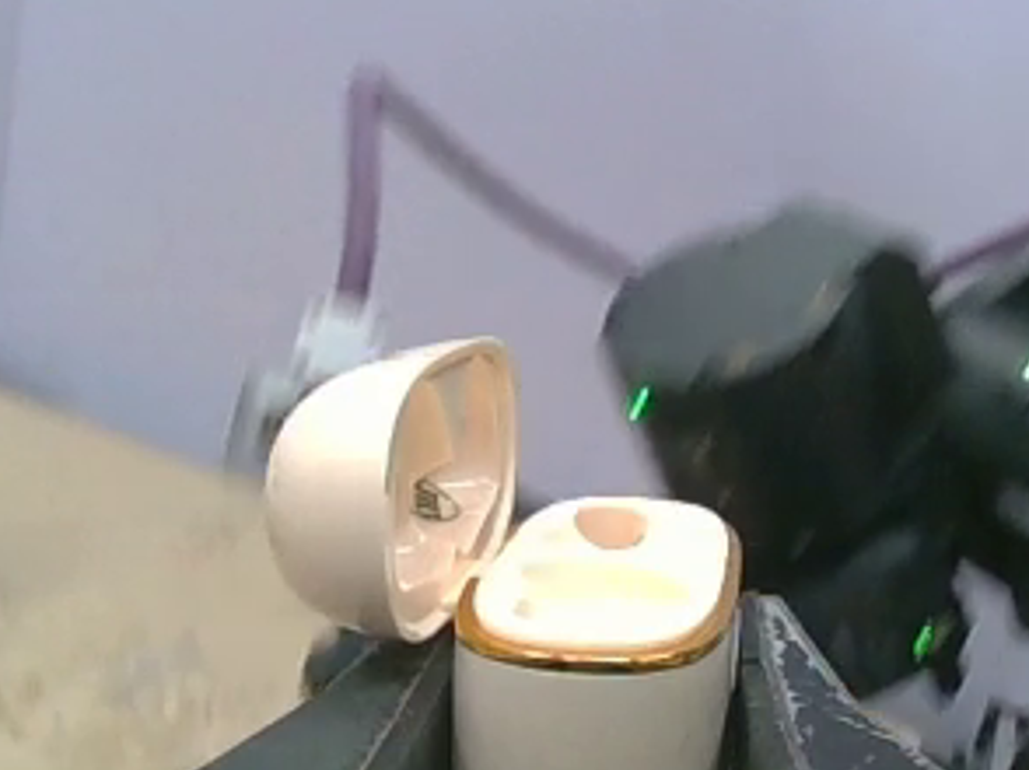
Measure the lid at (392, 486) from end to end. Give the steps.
Physical span ≈ 2.3 cm
Edge pixels: (392, 358), (392, 638)
Span in pixels = 638 − 358 = 280 px
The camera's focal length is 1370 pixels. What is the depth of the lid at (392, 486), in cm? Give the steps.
Depth = focal length × physical span ÷ span in pixels = 1370 × 2.3 ÷ 280 = 11.3 cm
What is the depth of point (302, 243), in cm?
87.2
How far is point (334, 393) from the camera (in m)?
0.114
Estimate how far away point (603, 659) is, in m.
0.107
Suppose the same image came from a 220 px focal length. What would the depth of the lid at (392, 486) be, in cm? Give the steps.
Depth = focal length × physical span ÷ span in pixels = 220 × 2.3 ÷ 280 = 1.8 cm
